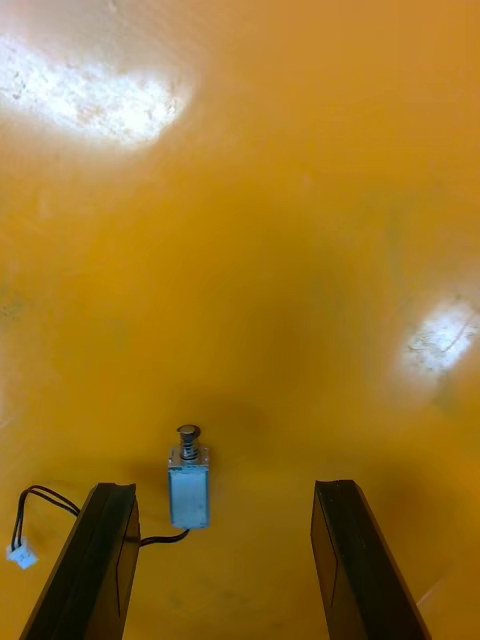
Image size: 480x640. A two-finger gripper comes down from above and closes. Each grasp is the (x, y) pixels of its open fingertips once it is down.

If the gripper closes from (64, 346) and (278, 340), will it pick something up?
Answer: No

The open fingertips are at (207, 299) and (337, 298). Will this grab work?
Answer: No

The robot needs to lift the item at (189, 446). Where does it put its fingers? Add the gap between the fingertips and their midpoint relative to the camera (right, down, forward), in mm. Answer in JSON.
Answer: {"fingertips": [[130, 471], [247, 463]], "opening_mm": 34, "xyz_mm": [-12, 45, 113]}

